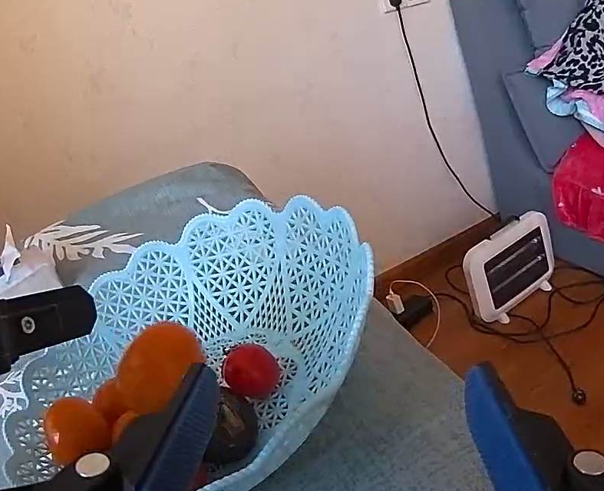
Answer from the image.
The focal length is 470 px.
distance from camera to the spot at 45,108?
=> 108.0 cm.
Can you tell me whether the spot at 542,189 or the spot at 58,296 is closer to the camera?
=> The spot at 58,296.
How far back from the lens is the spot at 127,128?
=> 116.8 cm.
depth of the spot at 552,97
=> 117.4 cm.
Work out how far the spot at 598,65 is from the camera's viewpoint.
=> 103.7 cm.
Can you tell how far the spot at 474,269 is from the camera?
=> 119.5 cm.
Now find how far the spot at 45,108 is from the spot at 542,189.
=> 145.8 cm.
